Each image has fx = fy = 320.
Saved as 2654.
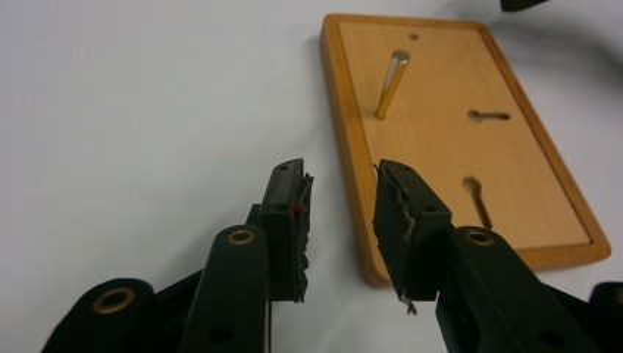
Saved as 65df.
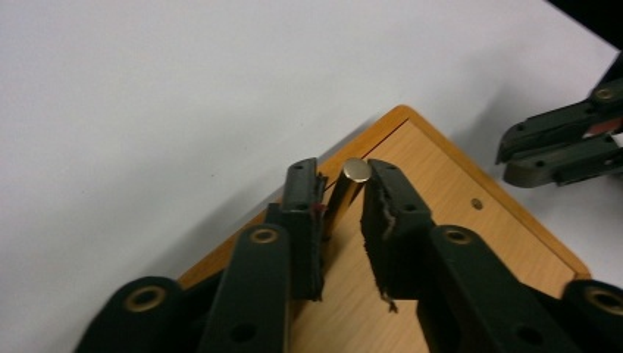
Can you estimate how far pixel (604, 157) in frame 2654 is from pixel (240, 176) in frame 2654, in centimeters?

22.9

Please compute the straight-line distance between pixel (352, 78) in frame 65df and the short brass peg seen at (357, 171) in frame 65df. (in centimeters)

13.2

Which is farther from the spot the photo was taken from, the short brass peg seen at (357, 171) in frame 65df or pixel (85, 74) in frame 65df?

pixel (85, 74) in frame 65df

